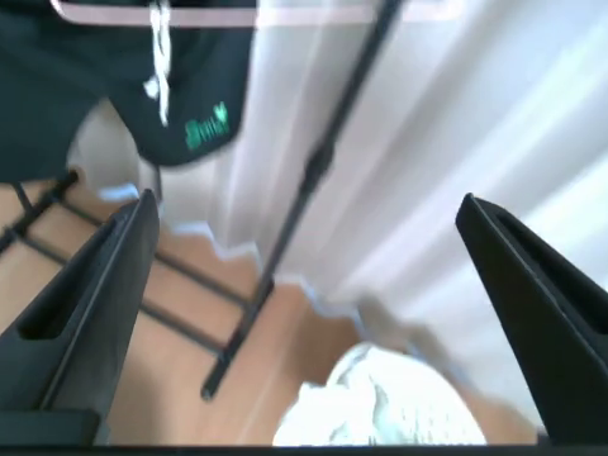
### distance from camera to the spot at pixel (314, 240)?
111.3 centimetres.

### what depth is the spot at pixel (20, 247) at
116.1 centimetres.

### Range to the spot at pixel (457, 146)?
71.5 centimetres.

